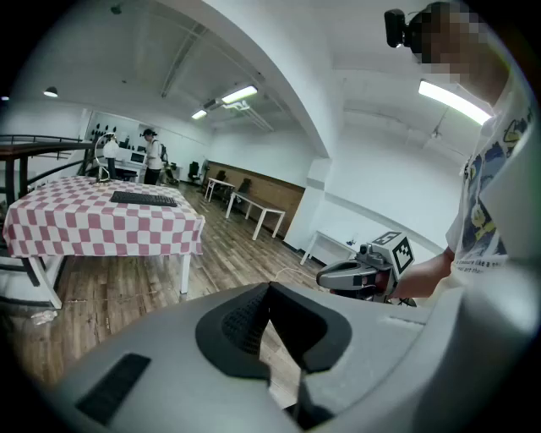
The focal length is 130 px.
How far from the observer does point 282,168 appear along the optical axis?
3458 millimetres

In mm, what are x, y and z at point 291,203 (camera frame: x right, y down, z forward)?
(516, -397, 3357)

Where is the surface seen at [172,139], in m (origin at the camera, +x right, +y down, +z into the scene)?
(-4.697, -3.732, 4.628)

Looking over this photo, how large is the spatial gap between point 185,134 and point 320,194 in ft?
22.115

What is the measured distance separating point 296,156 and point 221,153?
3.694 m

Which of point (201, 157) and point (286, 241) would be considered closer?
point (286, 241)

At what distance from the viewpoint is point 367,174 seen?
226.9 centimetres

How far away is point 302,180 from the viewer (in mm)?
3146

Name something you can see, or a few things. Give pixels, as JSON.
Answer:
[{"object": "keyboard", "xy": [144, 200]}]

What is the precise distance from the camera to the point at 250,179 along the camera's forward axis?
4.187 metres

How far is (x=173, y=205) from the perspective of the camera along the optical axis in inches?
32.09

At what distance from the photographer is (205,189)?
201.42 inches

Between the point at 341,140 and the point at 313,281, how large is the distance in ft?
10.157

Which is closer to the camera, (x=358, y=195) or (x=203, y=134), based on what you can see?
(x=358, y=195)

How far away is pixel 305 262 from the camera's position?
8.817 feet

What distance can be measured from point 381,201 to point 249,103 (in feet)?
14.194

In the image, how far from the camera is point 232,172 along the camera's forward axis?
476.2cm

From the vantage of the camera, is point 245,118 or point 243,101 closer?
point 243,101
